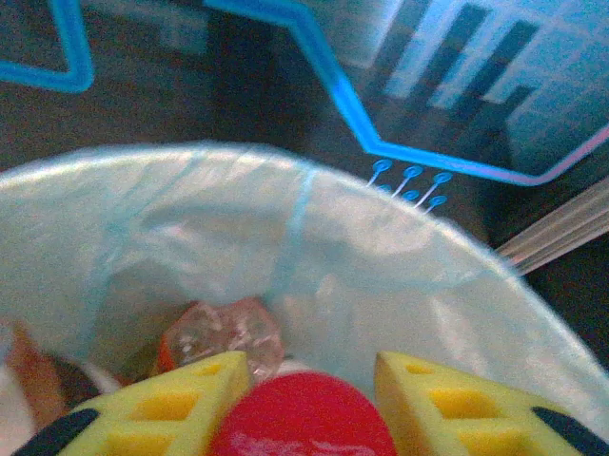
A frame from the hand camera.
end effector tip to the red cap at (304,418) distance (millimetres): 34
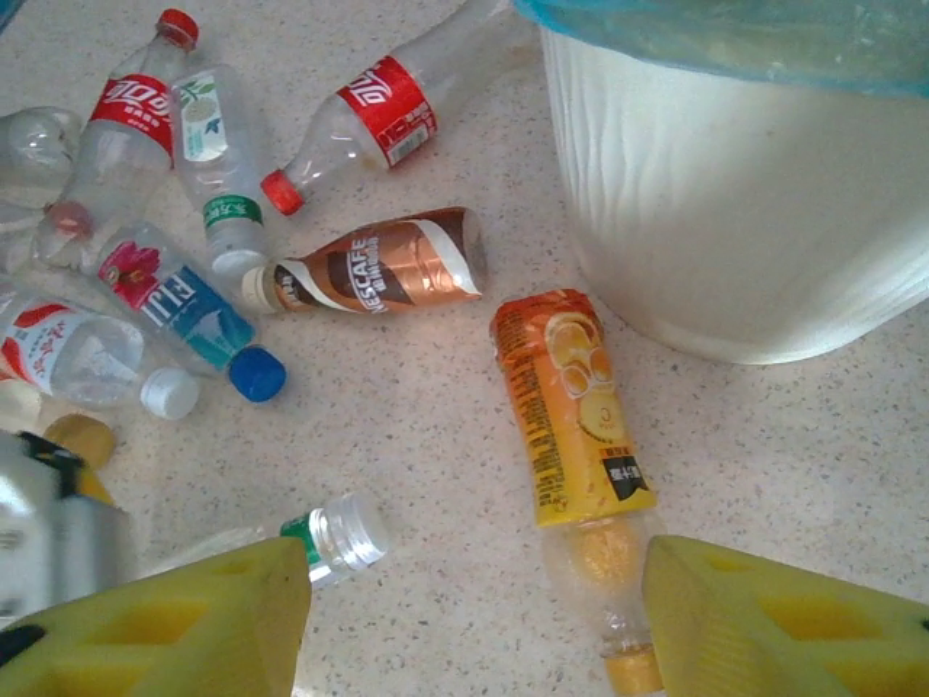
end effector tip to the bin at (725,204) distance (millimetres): 148
